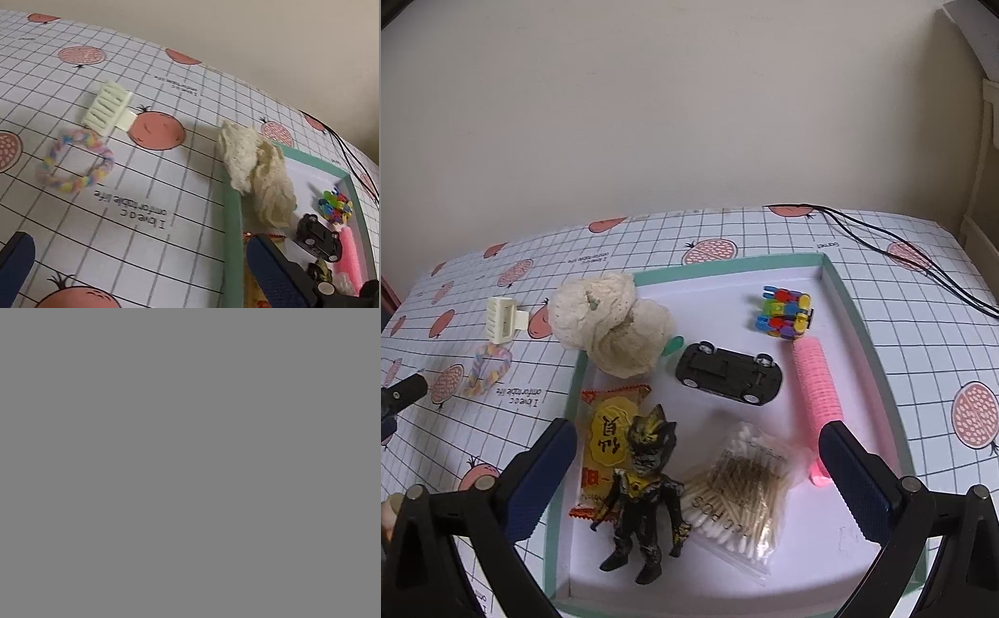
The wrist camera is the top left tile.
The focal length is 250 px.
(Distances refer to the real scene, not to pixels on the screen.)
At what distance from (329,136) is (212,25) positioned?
1.050ft

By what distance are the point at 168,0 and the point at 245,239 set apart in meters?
0.419

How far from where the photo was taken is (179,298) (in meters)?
0.177

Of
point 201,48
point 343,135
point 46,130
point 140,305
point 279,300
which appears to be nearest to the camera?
point 279,300

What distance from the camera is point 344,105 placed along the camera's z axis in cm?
48.7

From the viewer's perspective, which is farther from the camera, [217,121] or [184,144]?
[217,121]

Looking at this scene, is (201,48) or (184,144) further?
(201,48)

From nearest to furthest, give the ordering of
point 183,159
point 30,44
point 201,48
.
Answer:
point 183,159
point 30,44
point 201,48

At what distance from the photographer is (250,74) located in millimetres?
482

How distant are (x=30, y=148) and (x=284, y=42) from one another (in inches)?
18.03

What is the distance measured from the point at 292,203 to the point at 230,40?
333mm

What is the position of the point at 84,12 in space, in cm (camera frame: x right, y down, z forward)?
(-19.9, -29.5, 42.3)

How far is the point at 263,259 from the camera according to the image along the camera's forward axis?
3.80 inches

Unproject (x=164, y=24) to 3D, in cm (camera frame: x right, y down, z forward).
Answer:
(-3.9, -24.7, 43.5)

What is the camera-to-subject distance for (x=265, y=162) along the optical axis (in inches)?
9.28

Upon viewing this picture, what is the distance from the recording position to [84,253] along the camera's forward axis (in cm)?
17.1

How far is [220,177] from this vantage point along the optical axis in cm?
27.7

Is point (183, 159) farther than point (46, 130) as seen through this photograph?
Yes

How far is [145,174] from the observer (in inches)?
9.50

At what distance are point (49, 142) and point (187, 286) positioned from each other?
18.7 centimetres

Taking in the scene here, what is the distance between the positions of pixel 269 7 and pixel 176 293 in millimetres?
463

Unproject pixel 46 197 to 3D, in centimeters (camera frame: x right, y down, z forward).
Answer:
(-12.0, 3.7, 18.6)

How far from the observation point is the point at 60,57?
31.8 centimetres
